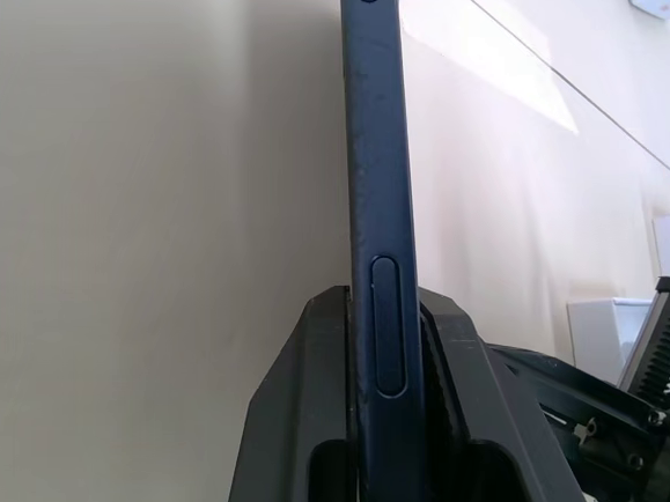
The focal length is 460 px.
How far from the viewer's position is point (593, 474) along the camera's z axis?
0.14 meters

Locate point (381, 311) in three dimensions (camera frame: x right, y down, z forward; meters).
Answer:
(0.007, 0.009, 0.066)

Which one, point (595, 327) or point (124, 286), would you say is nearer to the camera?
point (124, 286)

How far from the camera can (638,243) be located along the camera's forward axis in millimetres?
362

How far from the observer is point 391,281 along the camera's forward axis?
0.221 feet

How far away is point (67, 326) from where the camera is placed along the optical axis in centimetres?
10.0

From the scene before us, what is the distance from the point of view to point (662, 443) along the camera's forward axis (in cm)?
13.5

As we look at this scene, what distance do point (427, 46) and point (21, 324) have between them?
0.20 meters

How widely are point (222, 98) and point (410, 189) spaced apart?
3.46 inches

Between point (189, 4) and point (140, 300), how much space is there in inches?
3.64

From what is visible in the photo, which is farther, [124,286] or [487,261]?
[487,261]

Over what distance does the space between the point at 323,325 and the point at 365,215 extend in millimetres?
20

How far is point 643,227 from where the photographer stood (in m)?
0.38

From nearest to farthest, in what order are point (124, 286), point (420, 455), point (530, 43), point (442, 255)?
point (420, 455), point (124, 286), point (442, 255), point (530, 43)

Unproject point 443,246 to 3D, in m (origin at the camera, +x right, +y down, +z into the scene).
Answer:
(0.047, -0.002, 0.198)

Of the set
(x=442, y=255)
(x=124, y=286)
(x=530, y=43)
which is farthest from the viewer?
(x=530, y=43)

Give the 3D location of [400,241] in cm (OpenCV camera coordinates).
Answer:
(1.0, -0.2, 7.0)

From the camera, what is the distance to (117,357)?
10.4 cm

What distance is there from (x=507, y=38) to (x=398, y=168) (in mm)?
256

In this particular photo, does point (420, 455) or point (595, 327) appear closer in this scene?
point (420, 455)

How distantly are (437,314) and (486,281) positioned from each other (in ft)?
0.48

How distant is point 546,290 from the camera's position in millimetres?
252

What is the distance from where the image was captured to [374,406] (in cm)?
6.3
